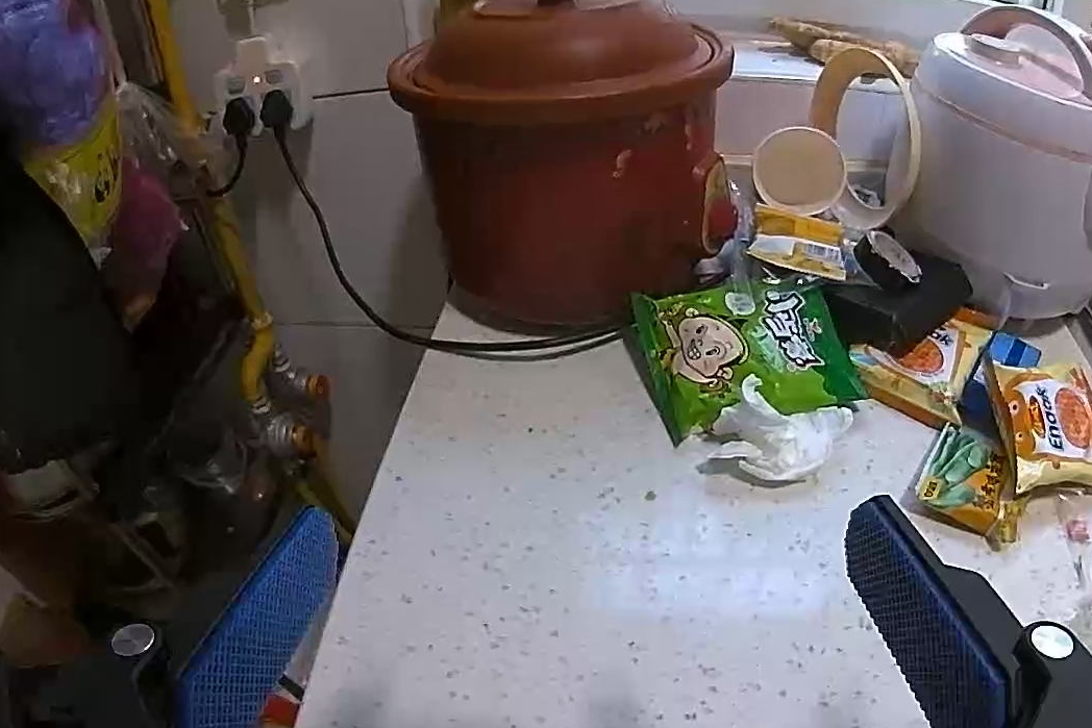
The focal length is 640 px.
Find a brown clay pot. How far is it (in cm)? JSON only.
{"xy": [565, 145], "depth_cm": 35.5}
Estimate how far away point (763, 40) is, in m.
0.587
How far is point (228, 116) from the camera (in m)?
0.531
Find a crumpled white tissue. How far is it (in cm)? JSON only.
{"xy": [773, 436], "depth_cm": 34.6}
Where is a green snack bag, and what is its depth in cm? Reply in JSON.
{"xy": [742, 353], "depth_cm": 38.4}
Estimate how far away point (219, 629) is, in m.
0.067
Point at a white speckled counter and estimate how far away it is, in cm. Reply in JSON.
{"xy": [591, 613], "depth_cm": 29.6}
